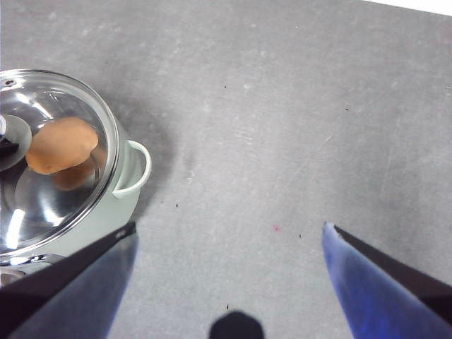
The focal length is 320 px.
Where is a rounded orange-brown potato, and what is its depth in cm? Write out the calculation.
Position in the image: (65, 141)
Endpoints: (53, 121), (68, 167)
Size in the image = √((68 − 53)² + (167 − 121)²) = 48 px
Real size ≈ 6.2 cm
Distance from the camera = focal length × real size / size in the image = 320 × 6.2 / 48 = 41.3 cm
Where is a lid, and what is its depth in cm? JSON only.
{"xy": [58, 128], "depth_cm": 41.1}
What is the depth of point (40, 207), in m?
0.457
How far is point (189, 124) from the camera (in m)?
0.545
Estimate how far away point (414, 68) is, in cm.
61.3
